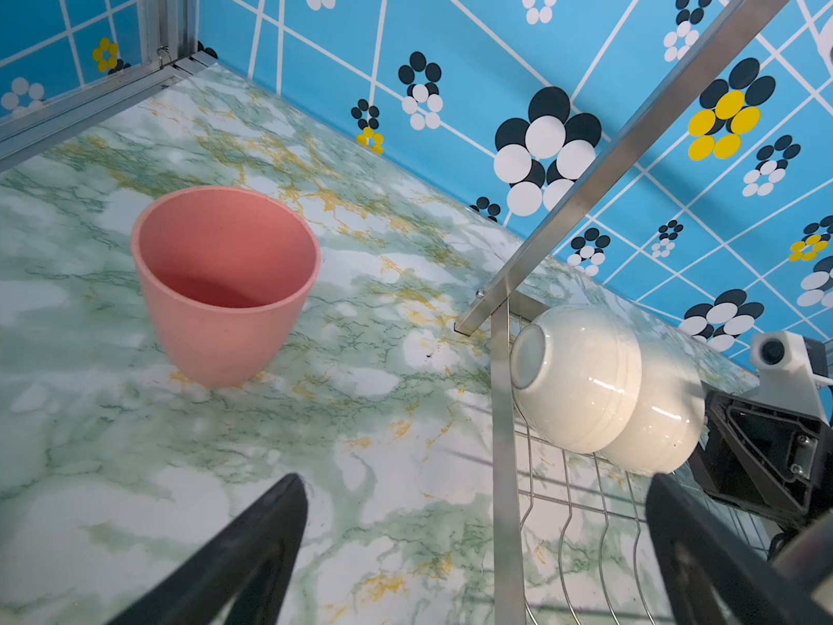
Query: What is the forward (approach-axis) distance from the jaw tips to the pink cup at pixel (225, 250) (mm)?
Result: About 145 mm.
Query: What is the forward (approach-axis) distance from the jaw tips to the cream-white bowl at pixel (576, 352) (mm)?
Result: About 173 mm.
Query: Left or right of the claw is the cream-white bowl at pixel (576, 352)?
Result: Right.
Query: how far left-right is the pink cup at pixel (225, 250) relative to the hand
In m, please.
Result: 0.153 m to the left.
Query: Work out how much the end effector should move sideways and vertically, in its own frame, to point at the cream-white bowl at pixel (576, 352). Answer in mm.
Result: 88 mm to the right / 81 mm down.
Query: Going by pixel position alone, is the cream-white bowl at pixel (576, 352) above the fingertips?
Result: Yes.
